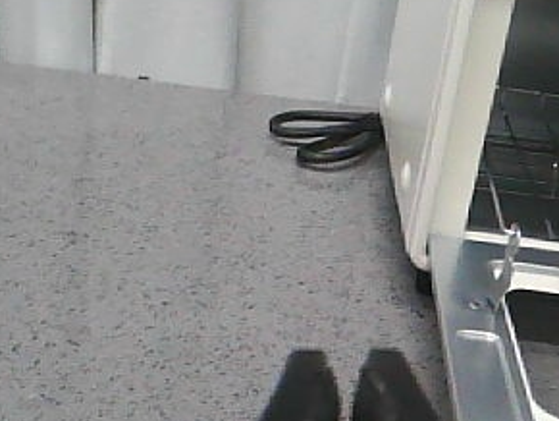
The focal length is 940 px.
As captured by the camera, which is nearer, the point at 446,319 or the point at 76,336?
the point at 446,319

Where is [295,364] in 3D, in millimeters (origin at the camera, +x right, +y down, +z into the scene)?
(2, 17, 109)

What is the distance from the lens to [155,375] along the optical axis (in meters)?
0.416

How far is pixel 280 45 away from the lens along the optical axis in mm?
719

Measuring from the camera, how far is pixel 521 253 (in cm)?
45.9

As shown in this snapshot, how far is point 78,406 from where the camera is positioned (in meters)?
0.396

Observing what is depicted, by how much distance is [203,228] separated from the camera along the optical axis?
53.3 cm

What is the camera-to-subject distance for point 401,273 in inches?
20.15

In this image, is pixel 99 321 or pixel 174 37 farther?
pixel 174 37

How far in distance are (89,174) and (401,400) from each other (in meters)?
0.499

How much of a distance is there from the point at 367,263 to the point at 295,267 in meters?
0.041

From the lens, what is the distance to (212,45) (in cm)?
71.4

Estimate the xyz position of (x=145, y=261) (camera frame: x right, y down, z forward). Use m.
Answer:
(-0.069, 0.026, 0.497)

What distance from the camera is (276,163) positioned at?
0.620 m

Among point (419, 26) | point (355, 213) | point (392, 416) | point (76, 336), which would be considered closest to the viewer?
point (392, 416)

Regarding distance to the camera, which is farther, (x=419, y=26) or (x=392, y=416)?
(x=419, y=26)

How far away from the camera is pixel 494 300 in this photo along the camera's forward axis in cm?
41.9

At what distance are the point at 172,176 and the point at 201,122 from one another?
9.0 cm

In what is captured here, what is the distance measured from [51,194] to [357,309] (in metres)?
0.194

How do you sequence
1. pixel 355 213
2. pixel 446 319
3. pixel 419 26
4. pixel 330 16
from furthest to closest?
pixel 330 16 → pixel 355 213 → pixel 419 26 → pixel 446 319

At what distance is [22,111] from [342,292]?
28.2 centimetres

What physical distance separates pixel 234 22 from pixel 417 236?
0.310 m

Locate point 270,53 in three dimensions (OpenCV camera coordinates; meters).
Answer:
(-0.007, -0.121, 0.721)
